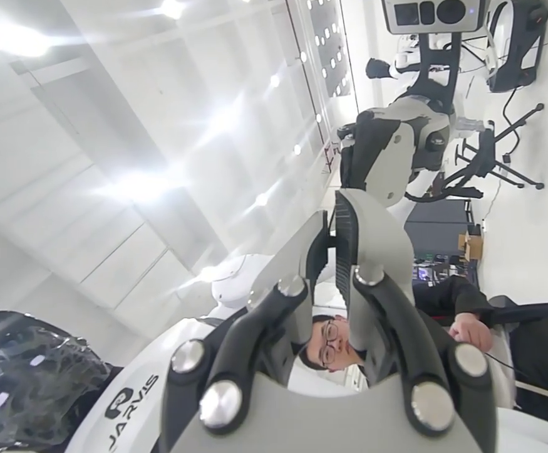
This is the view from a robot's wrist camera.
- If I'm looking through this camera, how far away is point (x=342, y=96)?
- 5.82 meters
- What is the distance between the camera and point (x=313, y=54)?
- 5.43 meters
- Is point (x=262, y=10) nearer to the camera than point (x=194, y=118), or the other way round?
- point (x=194, y=118)
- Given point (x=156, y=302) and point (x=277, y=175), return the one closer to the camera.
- point (x=156, y=302)
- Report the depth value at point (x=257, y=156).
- 4.95 meters
